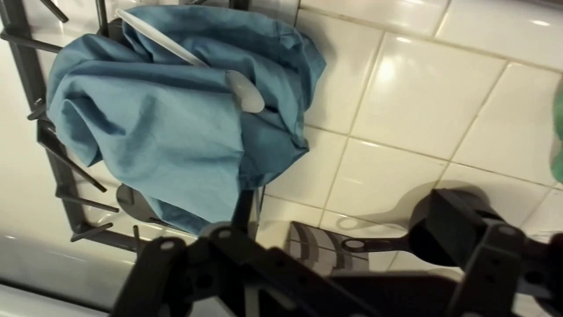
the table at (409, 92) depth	0.323 meters.
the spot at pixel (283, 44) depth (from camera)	0.301 meters.
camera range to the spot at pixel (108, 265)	0.603 meters.
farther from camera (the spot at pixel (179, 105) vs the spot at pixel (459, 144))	The spot at pixel (459, 144).
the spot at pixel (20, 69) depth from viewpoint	0.384 meters.
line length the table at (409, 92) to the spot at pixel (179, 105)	0.222 meters.
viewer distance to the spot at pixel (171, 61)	0.292 meters.
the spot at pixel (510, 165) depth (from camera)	0.346 meters.
